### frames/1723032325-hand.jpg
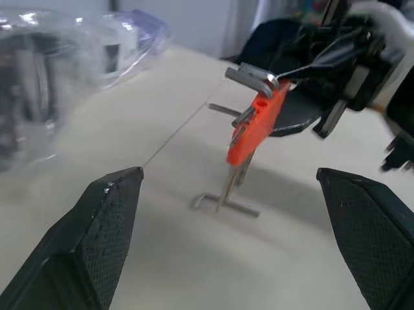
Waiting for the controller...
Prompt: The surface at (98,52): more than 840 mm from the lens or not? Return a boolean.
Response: False

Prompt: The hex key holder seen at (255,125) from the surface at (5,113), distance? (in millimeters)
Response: 228

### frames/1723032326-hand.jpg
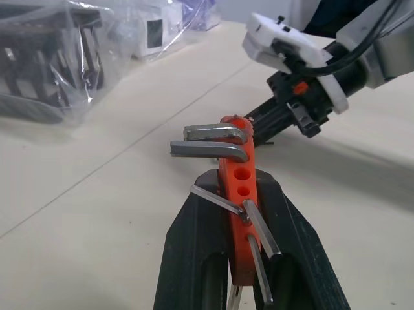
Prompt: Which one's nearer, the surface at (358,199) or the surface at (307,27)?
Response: surface at (358,199)

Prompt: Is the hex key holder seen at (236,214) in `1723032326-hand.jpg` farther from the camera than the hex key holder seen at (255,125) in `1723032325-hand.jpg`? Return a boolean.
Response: False

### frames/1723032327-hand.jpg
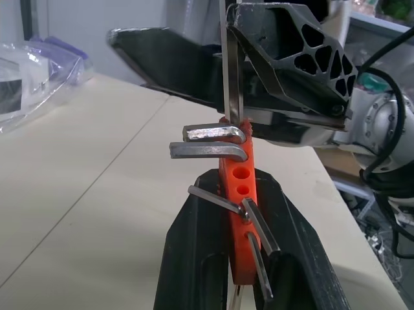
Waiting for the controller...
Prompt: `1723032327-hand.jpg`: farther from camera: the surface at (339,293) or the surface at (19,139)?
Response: surface at (19,139)

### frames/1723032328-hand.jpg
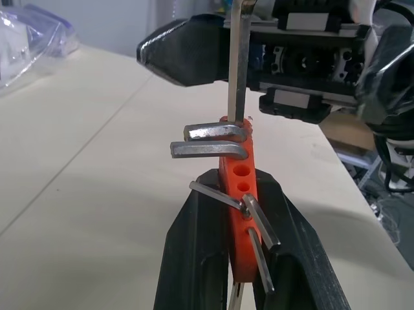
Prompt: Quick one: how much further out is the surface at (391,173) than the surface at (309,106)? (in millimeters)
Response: 173

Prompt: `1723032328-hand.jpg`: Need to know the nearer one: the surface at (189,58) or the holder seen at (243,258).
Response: holder seen at (243,258)

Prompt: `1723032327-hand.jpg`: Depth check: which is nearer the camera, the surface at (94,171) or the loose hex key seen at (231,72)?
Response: loose hex key seen at (231,72)

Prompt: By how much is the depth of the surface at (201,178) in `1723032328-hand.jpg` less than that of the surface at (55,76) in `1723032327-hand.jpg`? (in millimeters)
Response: 338

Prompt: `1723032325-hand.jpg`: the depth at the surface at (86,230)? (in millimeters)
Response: 59

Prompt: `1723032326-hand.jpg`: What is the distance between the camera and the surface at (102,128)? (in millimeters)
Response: 292

